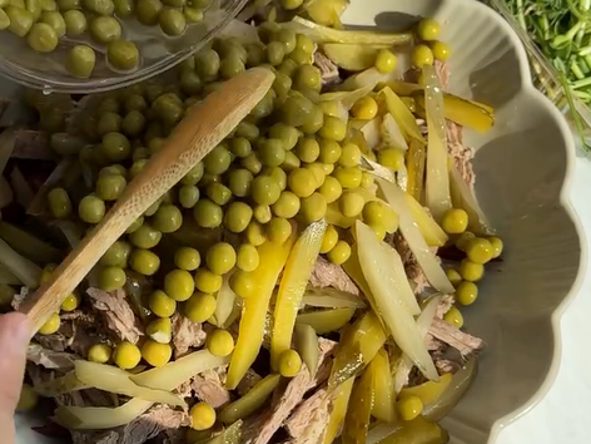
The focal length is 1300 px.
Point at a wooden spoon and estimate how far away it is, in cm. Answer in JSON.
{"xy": [154, 183], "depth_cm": 48.0}
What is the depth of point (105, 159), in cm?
52.4
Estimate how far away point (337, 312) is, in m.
0.530
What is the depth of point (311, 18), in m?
0.569
